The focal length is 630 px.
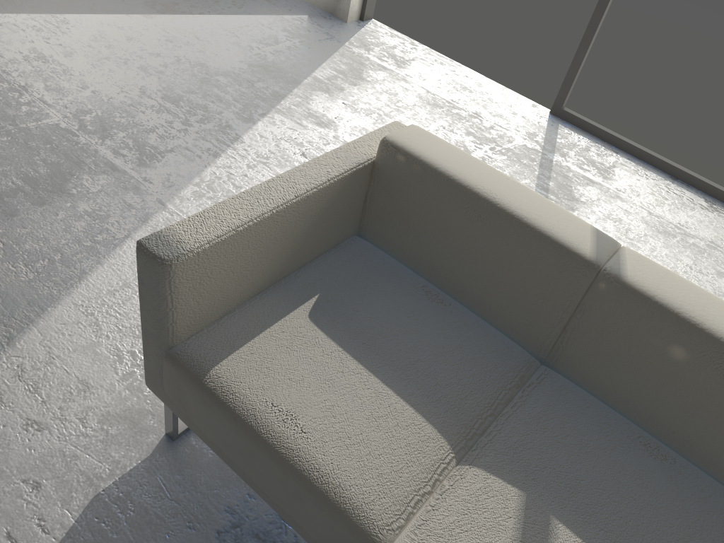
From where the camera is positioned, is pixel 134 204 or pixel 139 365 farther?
pixel 134 204

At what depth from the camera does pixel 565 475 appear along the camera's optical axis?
119cm

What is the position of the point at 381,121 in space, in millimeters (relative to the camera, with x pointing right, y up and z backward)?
(88, 674, -2825)

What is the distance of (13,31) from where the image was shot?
2790mm

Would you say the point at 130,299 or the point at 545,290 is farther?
the point at 130,299

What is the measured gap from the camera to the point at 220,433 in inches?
47.9

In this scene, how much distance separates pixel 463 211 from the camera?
137 centimetres

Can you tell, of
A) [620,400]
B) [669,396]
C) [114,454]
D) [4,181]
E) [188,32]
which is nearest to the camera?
[669,396]

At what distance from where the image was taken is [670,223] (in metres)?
2.66

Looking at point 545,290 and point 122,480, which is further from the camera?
point 122,480

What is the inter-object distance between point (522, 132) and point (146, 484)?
2.34m

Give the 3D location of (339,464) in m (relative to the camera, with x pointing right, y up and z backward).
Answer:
(-0.04, -0.35, -1.12)

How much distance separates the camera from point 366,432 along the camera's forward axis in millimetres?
1180

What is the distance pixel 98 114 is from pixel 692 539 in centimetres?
236

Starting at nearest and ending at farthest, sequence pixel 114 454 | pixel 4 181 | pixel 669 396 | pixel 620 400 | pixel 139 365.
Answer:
pixel 669 396, pixel 620 400, pixel 114 454, pixel 139 365, pixel 4 181

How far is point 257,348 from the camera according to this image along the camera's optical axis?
128 centimetres

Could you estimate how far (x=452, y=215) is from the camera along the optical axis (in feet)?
4.58

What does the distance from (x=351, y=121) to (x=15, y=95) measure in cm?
134

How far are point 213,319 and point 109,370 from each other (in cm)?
47

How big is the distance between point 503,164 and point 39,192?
6.01 ft

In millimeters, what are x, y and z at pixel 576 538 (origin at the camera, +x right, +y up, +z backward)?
(378, -470, -1103)

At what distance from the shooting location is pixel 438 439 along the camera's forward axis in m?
1.20

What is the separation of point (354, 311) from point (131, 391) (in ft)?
2.07
